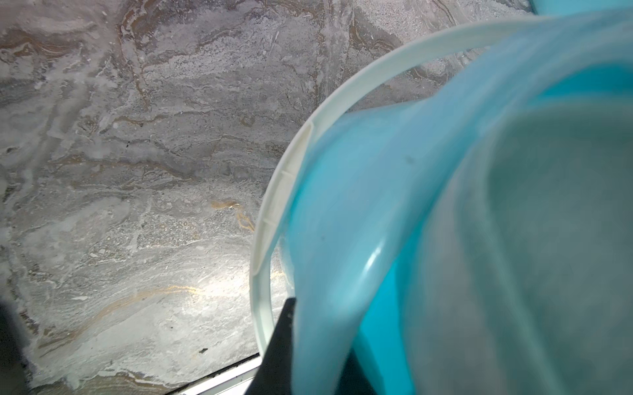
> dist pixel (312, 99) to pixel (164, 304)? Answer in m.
That's roughly 0.255m.
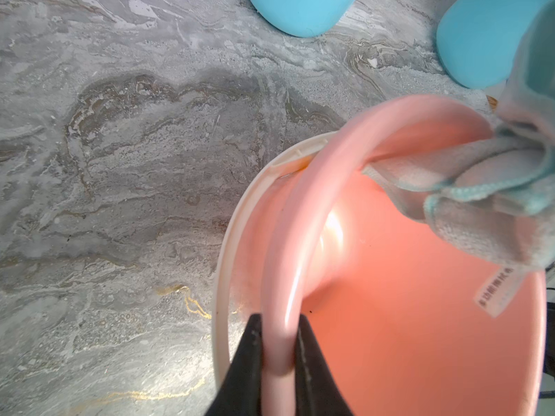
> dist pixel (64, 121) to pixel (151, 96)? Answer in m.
That's roughly 0.080m.
